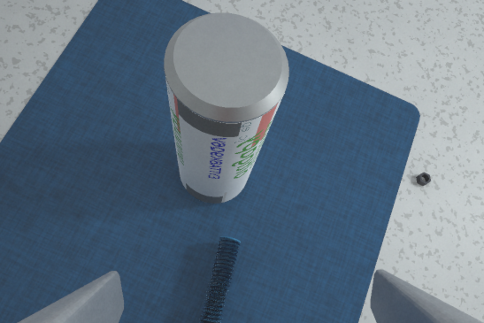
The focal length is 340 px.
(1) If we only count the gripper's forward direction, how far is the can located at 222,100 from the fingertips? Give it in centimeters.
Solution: Around 4.4cm to go.
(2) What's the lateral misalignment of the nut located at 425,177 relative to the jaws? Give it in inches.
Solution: That's 6.0in right.
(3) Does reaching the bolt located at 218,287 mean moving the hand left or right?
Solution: Left, as far as I can tell.
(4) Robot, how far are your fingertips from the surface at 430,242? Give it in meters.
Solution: 0.224m from the fingertips.
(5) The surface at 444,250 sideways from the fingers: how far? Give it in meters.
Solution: Maybe 0.163m right.
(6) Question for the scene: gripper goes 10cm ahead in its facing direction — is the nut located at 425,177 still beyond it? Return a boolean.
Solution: true
